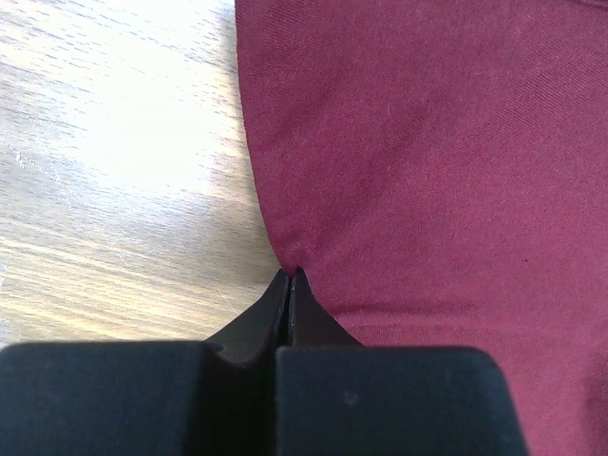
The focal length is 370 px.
(1) Is the point at <560, 178> farther from the camera than the point at <484, 340>, or is it the other way around?
Solution: point at <484, 340>
(2) Tell me how far into the scene the point at <403, 135> sits, measured from the camera. Give it in inches. A rough figure will do. Just the number.
Solution: 5
(3) The point at <384, 124> vs the point at <369, 281>: is the first one nearer the camera?
Solution: Yep.
(4) Tell me whether the point at <270, 326> is closer to the camera than the point at <281, 86>.
Solution: Yep.
